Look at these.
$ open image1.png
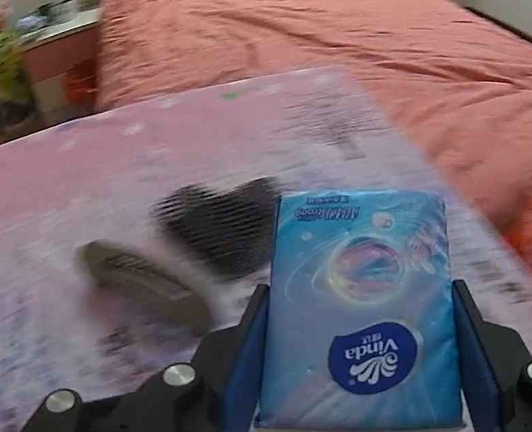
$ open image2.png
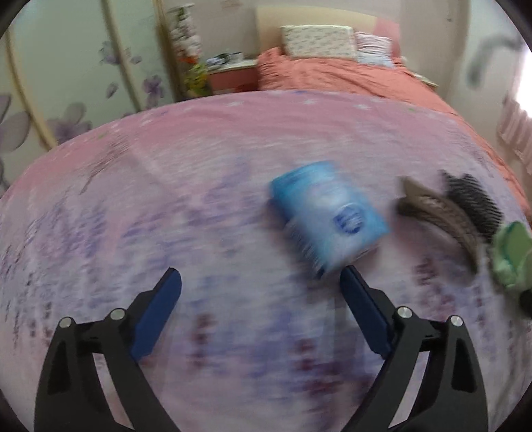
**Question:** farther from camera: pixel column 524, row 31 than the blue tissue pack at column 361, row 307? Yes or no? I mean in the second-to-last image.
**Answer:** Yes.

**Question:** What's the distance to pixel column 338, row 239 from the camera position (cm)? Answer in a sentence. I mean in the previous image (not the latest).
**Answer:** The estimated depth of pixel column 338, row 239 from the camera is 11.5 cm.

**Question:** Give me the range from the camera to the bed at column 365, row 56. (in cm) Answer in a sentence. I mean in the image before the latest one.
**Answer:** The bed at column 365, row 56 sits 108.8 cm from the camera.

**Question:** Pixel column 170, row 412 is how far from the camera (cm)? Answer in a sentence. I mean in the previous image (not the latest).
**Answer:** Looking through the camera, pixel column 170, row 412 is about 7.1 cm away.

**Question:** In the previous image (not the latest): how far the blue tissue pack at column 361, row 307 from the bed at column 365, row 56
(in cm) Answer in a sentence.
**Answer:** Measured point to point, the blue tissue pack at column 361, row 307 and the bed at column 365, row 56 are 111.7 cm apart.

